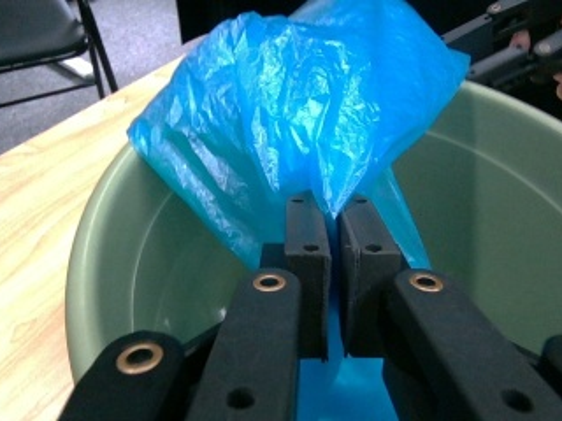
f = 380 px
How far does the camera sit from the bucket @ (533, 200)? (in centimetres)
19 cm.
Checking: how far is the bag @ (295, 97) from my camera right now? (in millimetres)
123 mm.
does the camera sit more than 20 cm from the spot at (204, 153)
No.
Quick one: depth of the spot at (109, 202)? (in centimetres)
13 cm.
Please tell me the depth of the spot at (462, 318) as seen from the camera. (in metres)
0.06 m.
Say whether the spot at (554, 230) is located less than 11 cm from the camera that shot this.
No.
